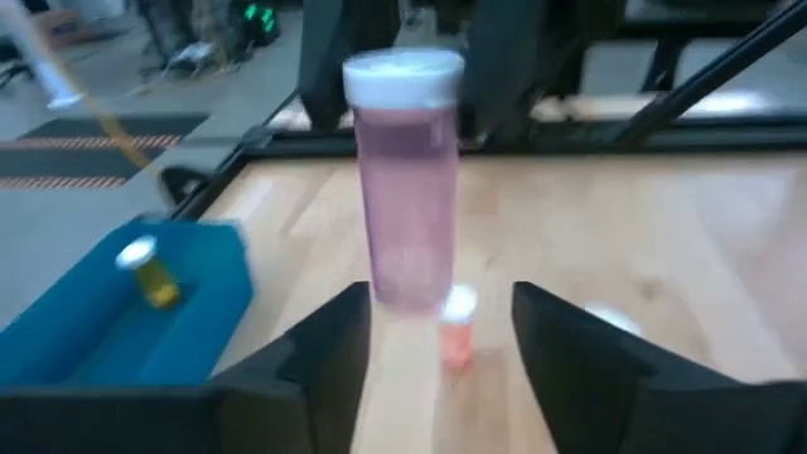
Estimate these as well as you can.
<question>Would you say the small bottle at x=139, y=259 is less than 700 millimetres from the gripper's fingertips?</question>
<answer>yep</answer>
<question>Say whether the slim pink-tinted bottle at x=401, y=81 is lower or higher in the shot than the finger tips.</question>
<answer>higher</answer>
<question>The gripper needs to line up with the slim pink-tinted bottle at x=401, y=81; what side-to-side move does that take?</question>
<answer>11 millimetres left</answer>
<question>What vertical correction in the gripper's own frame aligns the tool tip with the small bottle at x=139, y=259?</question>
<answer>79 millimetres down</answer>
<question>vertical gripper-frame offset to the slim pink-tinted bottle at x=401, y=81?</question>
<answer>56 millimetres up</answer>
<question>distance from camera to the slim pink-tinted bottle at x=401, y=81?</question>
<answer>75 millimetres</answer>
